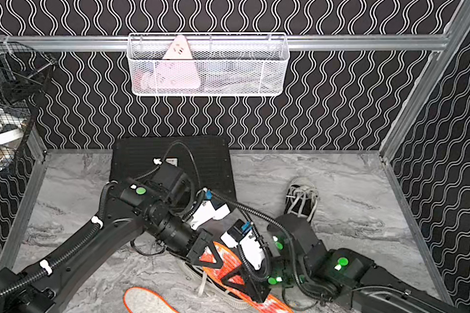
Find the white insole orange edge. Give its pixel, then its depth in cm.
(148, 306), 89.1 cm
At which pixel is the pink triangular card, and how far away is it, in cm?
(186, 75), 88.9 cm
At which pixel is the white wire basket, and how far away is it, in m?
(183, 64), 0.942 m
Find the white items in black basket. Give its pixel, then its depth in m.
(2, 133), 0.763 m
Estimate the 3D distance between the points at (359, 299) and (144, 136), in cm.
87.8
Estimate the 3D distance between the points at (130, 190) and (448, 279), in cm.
90.1
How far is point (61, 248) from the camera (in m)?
0.495
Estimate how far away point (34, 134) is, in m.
1.185
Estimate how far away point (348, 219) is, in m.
1.058
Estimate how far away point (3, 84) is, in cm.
96.4
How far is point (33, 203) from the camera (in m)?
1.116
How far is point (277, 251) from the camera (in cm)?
60.4
